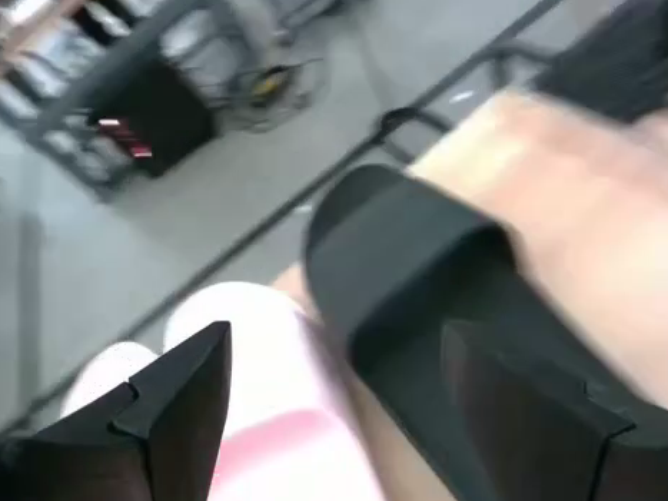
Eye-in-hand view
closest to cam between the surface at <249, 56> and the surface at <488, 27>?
surface at <488, 27>

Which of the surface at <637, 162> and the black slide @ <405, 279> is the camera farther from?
surface at <637, 162>

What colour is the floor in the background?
Grey

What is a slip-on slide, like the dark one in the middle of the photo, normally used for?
It is worn on the foot as casual footwear.

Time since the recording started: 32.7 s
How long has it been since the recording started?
32.7 seconds

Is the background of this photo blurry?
Yes, the background is blurry.

